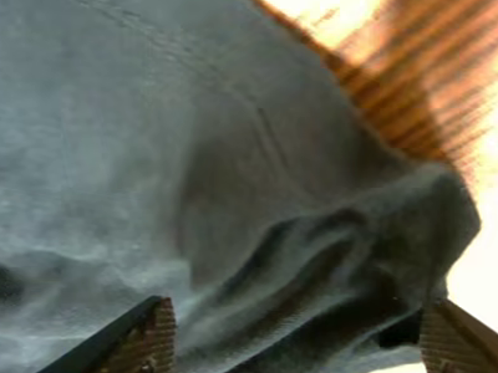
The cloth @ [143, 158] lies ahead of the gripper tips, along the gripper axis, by 0.022 m.
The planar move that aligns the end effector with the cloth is 0.039 m to the left and 0.032 m up.
